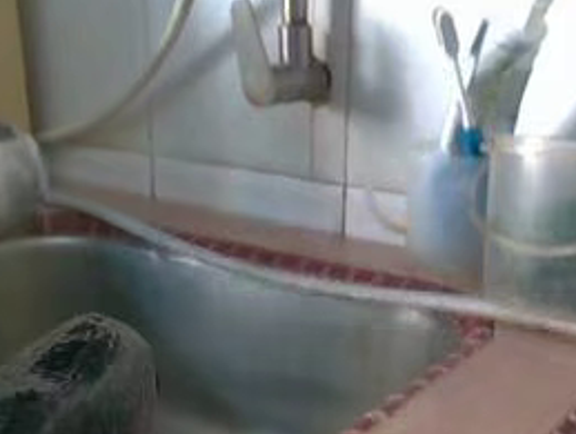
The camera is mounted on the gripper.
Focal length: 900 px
[request] how far is the spot at pixel (372, 343) from the spot at pixel (492, 277) in real life
I need it in cm.
[reply] ~10.3 centimetres
[request] Tell me the depth offset from the spot at pixel (492, 277) to the spot at pixel (263, 94). I need it in cm.
[reply] ~11.9 centimetres
[request] the depth at the spot at pixel (539, 243) in cm?
[reply] ~44.9 centimetres
[request] Camera-to-spot at pixel (372, 343) range in cm?
[reply] ~55.2 centimetres
[request] I'd like to know which is nearer the camera: the spot at pixel (136, 199) or the spot at pixel (250, 406).
[reply] the spot at pixel (250, 406)
[request] Check: the spot at pixel (350, 312) nearer than 39 centimetres to camera? Write 1 for yes and 0 for no.
[reply] 0
